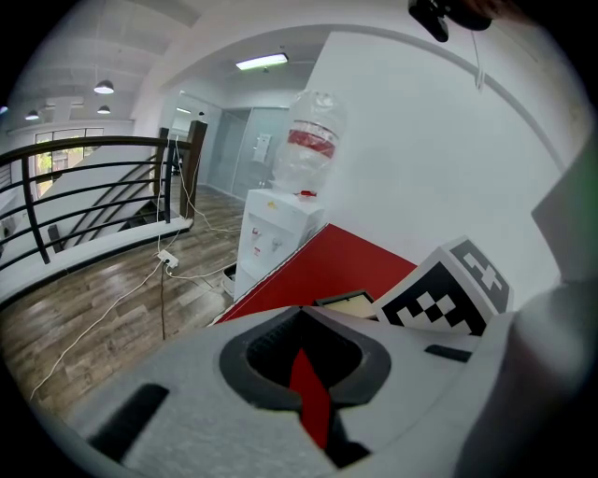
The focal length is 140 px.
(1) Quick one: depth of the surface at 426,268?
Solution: 6.7cm.
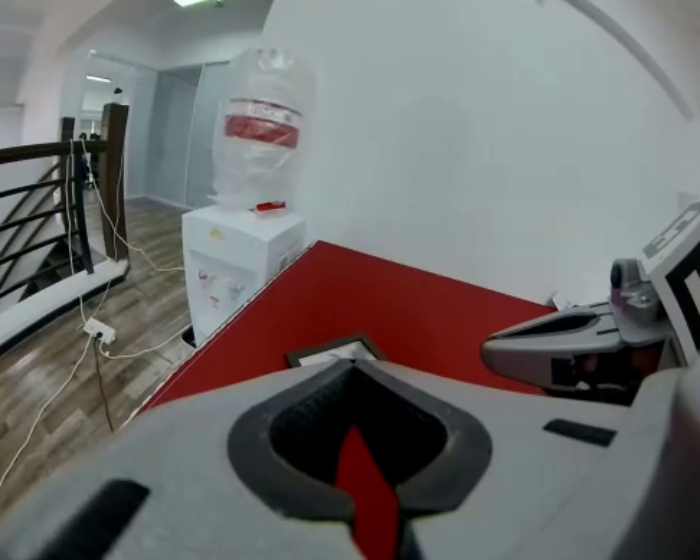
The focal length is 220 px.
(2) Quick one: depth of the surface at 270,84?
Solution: 38.7cm.
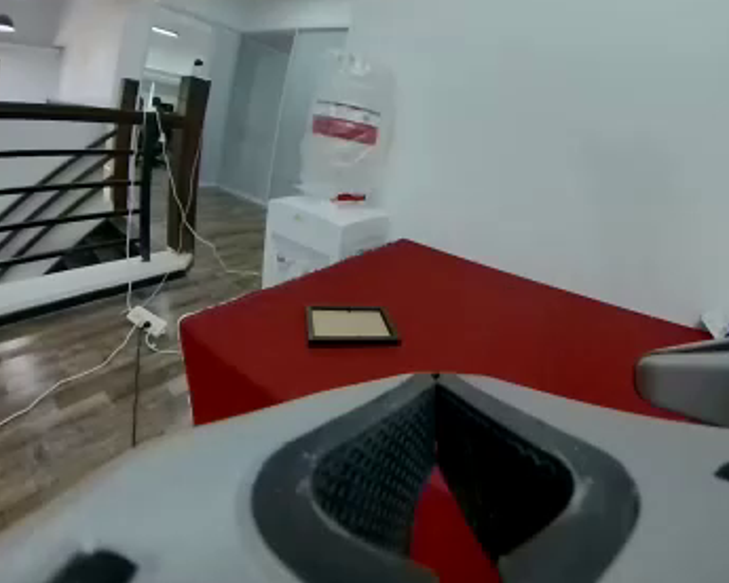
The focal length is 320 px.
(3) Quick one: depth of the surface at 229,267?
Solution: 248.6cm.
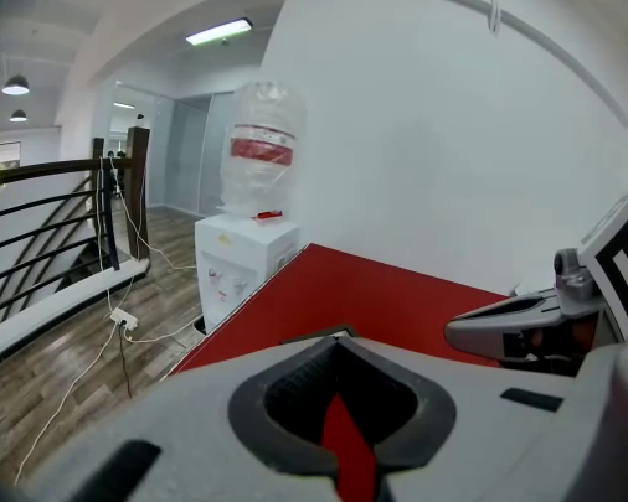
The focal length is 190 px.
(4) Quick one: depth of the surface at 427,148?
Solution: 60.6cm.
